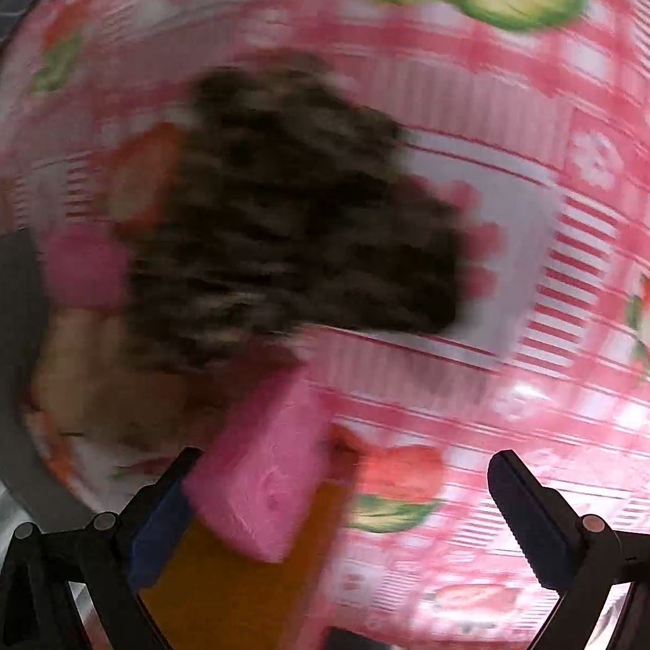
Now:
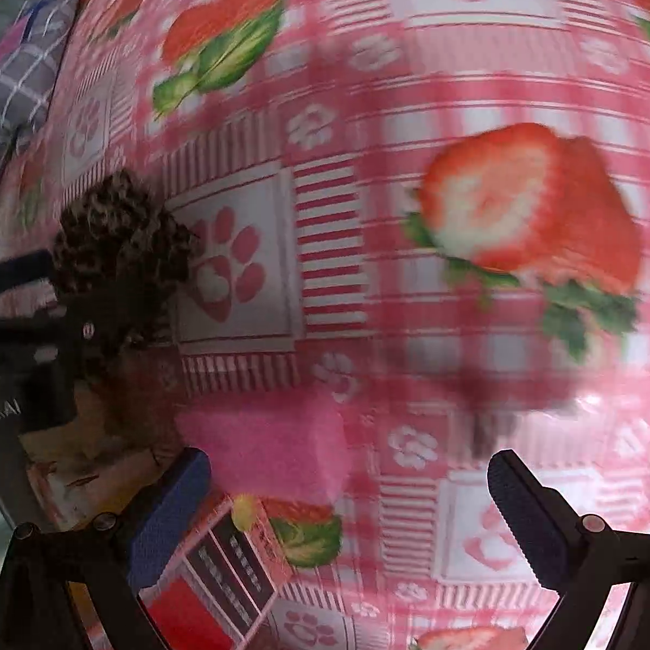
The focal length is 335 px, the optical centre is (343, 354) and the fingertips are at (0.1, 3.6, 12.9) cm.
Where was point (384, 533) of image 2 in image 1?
[473, 515]
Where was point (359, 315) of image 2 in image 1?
[563, 360]
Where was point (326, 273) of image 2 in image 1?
[554, 314]
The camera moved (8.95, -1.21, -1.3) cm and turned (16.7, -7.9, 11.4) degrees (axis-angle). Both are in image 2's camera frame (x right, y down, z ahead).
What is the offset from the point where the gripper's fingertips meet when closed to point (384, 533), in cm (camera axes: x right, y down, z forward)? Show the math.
In image 1: (473, 515)
Lens distortion: too large to triangulate
Depth ≈ 12.4 cm
Right of the camera ≈ 1.7 cm
Down from the camera ≈ 7.4 cm
Offset = (right, down, depth) - fingertips = (1.7, 7.4, 12.4) - (0.1, 3.6, 12.9) = (1.6, 3.8, -0.5) cm
Between the fingers? no
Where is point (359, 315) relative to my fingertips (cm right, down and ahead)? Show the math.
In image 1: (563, 360)
Lens distortion: too large to triangulate
Depth ≈ 11.2 cm
Right of the camera = (x - centre x) · depth / focal length = (359 - 343) · 11.2 / 335 = 0.5 cm
Down from the camera = (y - centre y) · depth / focal length = (315 - 354) · 11.2 / 335 = -1.3 cm
Offset = (right, down, depth) - fingertips = (0.5, -1.3, 11.2) - (0.1, 3.6, 12.9) = (0.4, -4.9, -1.7) cm
Between the fingers? no
